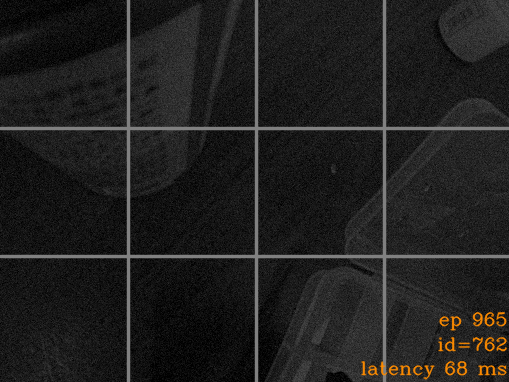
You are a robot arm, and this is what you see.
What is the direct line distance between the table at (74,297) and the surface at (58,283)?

about 0.7 centimeters

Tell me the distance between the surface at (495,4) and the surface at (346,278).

about 15.0 centimeters

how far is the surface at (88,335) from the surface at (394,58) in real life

about 17.4 centimeters

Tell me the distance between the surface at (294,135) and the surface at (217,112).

about 3.0 centimeters

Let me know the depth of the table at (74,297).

about 9.5 centimeters

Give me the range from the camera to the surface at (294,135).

about 12.2 centimeters

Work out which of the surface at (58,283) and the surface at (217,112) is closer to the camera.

the surface at (58,283)

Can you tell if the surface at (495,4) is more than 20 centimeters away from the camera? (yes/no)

no

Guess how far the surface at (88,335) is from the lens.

about 9.4 centimeters

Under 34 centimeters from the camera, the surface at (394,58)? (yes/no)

yes

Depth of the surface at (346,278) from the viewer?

about 10.6 centimeters

